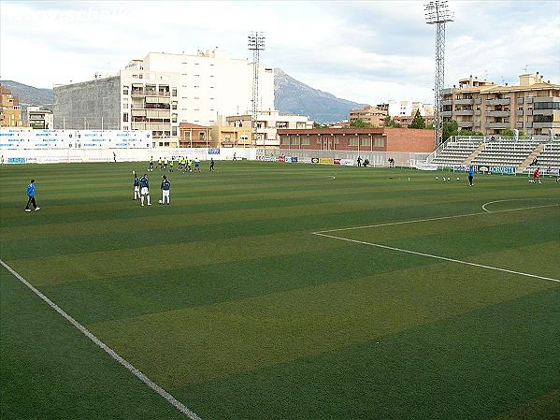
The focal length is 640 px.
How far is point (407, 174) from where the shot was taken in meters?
68.6

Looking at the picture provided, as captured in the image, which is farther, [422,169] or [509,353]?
[422,169]

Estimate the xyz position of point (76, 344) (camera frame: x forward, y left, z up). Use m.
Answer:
(12.17, 3.88, -2.57)

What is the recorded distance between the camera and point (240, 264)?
19.4 metres

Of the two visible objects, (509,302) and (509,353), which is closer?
(509,353)

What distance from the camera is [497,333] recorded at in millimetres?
12841

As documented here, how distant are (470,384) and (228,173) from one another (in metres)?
57.8

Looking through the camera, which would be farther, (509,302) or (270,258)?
(270,258)

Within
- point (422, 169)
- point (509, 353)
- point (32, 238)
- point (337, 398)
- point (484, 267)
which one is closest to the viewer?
point (337, 398)

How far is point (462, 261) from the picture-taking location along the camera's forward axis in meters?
20.2

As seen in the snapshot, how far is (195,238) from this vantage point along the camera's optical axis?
2416cm

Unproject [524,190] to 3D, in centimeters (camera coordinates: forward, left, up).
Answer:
(4886, -1867, 150)

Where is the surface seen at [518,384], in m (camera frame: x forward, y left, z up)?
(10.18, -3.80, -2.79)

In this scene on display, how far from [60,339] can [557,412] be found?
892 centimetres

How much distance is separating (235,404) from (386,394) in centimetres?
234

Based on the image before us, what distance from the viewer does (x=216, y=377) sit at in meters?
10.6

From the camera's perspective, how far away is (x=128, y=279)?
17472 millimetres

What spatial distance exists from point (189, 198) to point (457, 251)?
21.1 m

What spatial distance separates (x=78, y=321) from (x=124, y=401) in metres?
4.52

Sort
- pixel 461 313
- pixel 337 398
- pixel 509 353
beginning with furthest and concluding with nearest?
pixel 461 313
pixel 509 353
pixel 337 398

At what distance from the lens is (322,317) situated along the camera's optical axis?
13984 mm

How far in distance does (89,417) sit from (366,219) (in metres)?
22.5

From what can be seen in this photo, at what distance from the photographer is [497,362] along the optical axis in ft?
36.7
